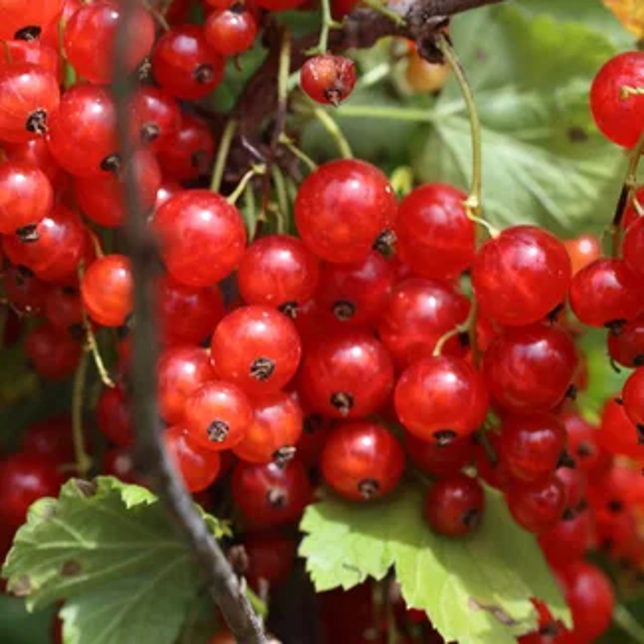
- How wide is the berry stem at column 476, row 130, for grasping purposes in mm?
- About 1 mm.
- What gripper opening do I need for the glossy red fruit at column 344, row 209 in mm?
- About 10 mm.
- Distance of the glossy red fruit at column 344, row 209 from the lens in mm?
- About 193 mm.
